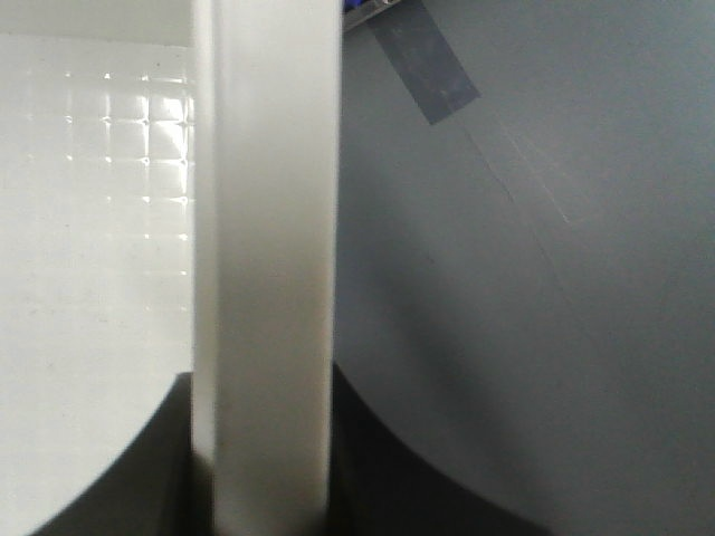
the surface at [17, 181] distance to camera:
41.1 cm.
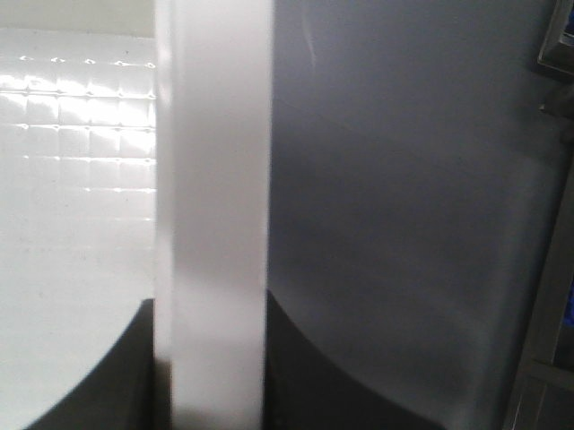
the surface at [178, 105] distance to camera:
7.4 cm.
